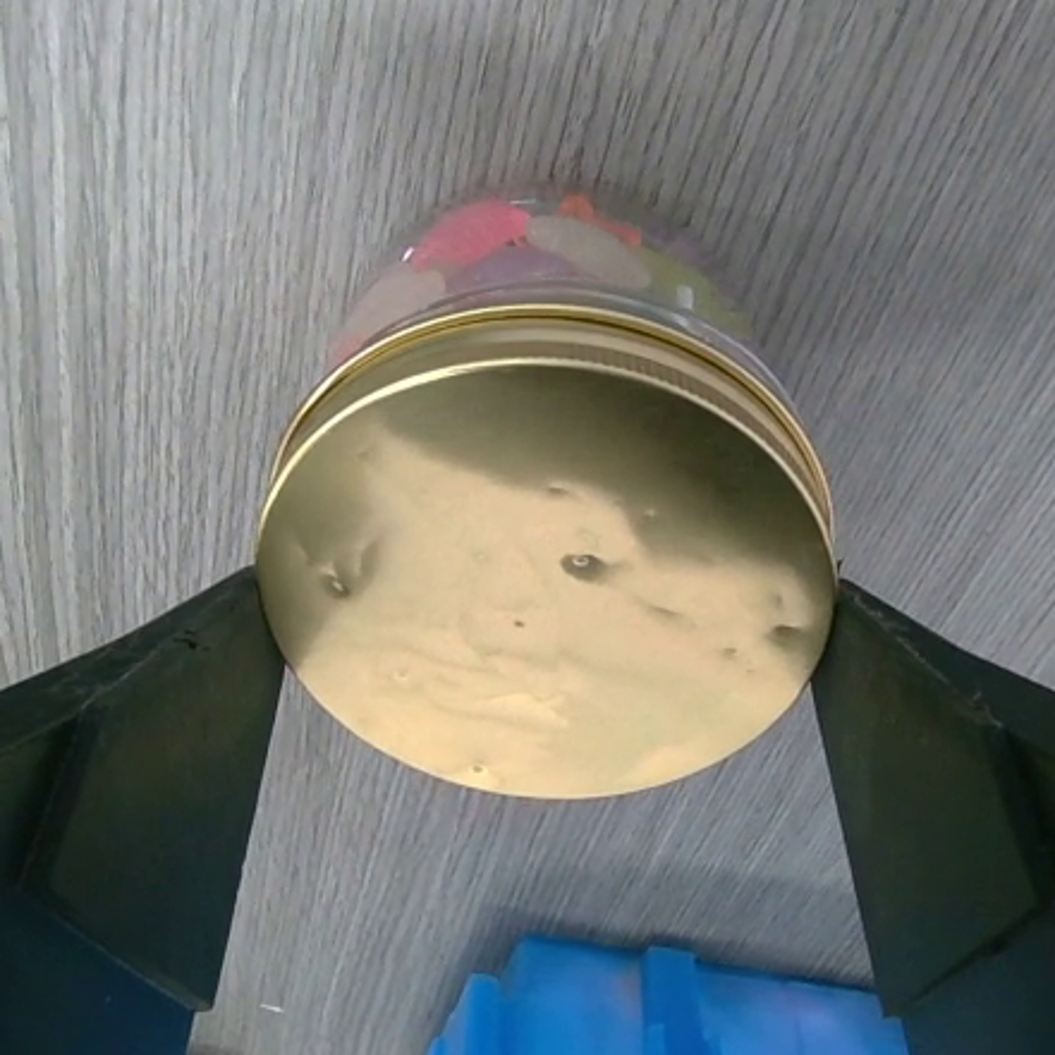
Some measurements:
How far should the jaws open to grab the gold lid in meters? Return JSON. -> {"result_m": 0.076}
